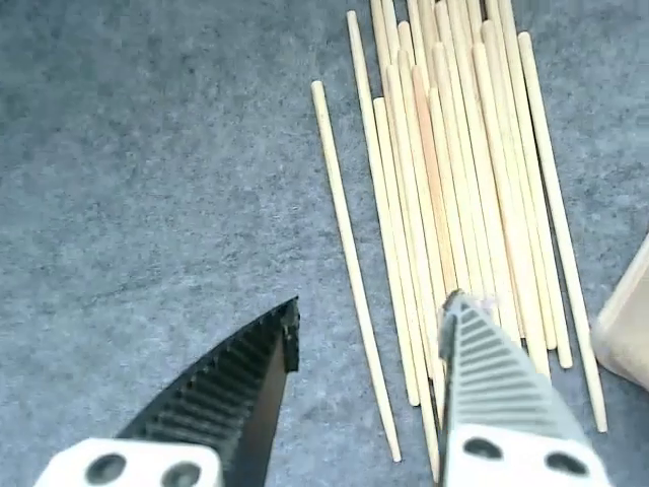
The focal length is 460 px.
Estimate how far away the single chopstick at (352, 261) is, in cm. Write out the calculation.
Real size ≈ 19.5 cm
Edges: (314, 81), (395, 462)
Size in pixels = √((395 - 314)² + (462 - 81)²) = 390 px
Depth = focal length · real size / size in pixels = 460 · 19.5 / 390 = 23.0 cm
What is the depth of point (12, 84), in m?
0.240
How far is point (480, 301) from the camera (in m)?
0.216
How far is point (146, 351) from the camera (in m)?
0.248
